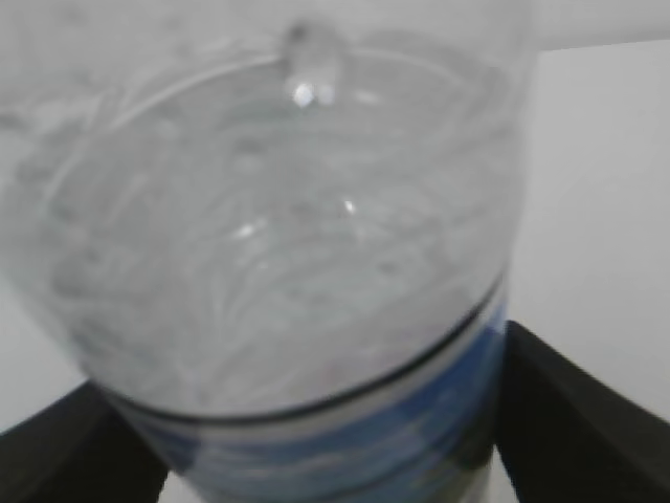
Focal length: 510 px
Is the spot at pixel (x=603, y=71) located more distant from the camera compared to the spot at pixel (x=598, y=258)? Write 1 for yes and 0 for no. 1
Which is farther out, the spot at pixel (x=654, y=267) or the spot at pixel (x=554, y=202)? the spot at pixel (x=554, y=202)
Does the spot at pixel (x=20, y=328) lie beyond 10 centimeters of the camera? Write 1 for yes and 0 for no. 1
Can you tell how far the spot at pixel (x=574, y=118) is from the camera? 27.7 centimeters
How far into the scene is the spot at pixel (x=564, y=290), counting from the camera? 20.0 centimeters
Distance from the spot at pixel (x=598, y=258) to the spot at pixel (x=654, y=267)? 2.0 centimeters
